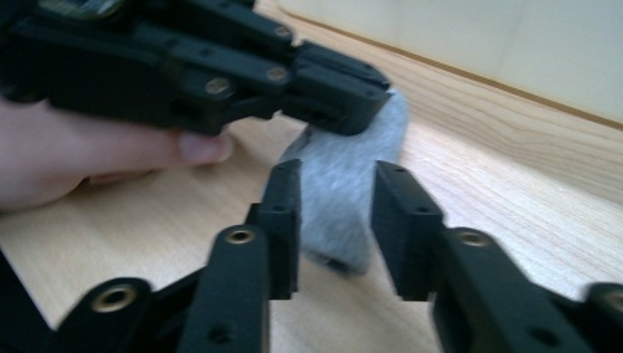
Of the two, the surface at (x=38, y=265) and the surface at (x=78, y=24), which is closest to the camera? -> surface at (x=78, y=24)
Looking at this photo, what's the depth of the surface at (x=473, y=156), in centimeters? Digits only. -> 15.0
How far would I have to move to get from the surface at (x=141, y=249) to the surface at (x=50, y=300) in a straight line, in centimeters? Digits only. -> 4.4
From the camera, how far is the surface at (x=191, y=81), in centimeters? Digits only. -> 9.8
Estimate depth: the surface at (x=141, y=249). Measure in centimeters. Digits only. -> 15.1
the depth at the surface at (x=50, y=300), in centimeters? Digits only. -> 14.3
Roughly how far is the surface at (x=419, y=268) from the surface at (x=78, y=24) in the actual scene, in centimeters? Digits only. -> 11.2
